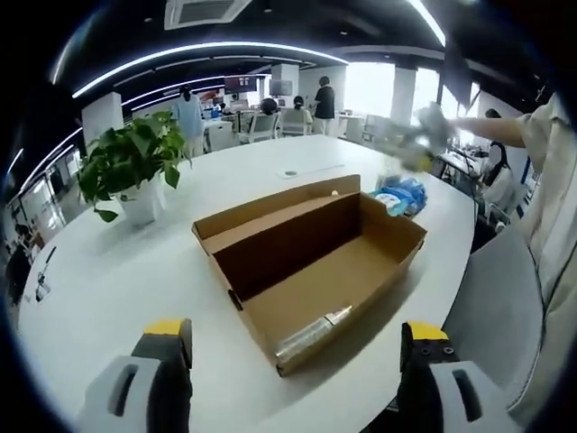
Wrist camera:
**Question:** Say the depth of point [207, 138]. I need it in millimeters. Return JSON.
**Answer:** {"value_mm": 2486}

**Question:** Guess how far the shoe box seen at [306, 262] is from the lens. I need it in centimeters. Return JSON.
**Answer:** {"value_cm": 32.8}

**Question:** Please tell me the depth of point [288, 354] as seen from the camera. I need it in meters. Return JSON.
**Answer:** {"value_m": 0.181}

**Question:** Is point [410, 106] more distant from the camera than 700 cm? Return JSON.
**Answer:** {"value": false}

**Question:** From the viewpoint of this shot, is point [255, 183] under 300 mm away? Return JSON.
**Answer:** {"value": false}

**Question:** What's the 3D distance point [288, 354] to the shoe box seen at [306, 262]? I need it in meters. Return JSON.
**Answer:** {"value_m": 0.172}

